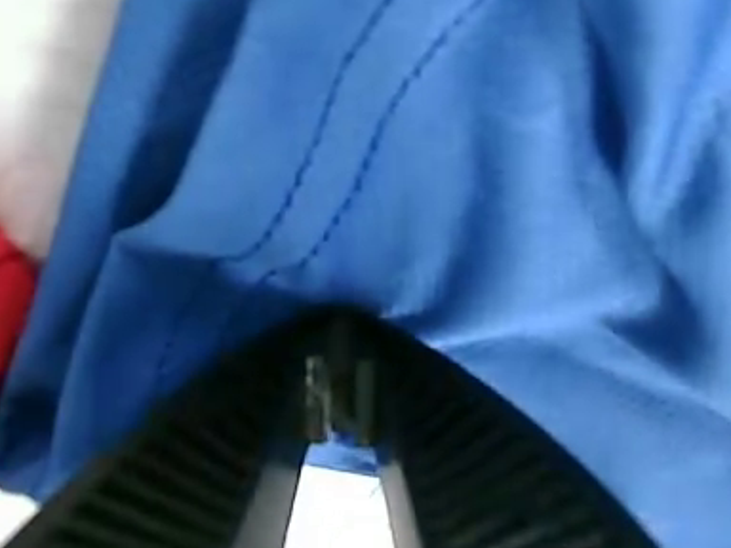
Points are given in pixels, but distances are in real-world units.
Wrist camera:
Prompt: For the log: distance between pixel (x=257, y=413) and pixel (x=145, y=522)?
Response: about 2.0 centimeters

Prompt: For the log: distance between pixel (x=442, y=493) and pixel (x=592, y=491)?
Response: about 1.5 centimeters

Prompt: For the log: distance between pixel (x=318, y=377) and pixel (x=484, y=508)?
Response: about 3.5 centimeters

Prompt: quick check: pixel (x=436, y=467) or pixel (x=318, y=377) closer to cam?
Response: pixel (x=436, y=467)

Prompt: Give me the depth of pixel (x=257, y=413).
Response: about 10.5 centimeters

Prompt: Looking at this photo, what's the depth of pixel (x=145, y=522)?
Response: about 9.0 centimeters

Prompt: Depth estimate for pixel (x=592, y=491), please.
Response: about 9.0 centimeters

